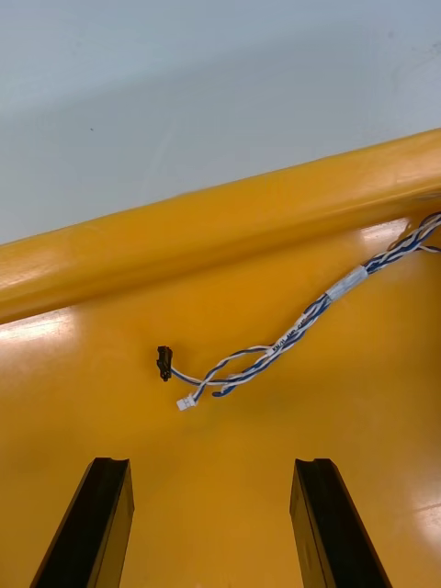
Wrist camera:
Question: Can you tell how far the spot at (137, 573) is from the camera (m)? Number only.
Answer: 0.171

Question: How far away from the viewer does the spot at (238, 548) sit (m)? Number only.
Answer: 0.170

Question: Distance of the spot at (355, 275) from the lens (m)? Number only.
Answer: 0.158

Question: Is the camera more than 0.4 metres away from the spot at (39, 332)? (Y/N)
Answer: N.

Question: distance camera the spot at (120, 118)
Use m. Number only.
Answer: 0.161

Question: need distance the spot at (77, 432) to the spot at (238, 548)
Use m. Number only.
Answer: 0.094

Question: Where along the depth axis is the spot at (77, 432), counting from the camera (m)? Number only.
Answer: 0.167

